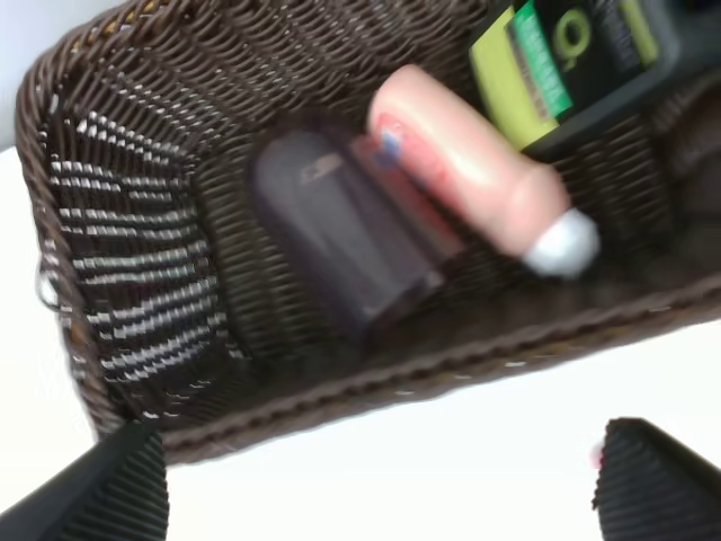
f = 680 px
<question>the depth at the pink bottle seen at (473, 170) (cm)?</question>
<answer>roughly 29.0 centimetres</answer>
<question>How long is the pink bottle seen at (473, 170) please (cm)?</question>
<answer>roughly 12.1 centimetres</answer>
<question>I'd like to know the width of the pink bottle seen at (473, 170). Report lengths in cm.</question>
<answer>roughly 3.7 centimetres</answer>
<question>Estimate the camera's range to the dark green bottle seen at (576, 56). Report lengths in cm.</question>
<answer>roughly 24.8 centimetres</answer>
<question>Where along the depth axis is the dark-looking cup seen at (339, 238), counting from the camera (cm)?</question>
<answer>roughly 31.0 centimetres</answer>
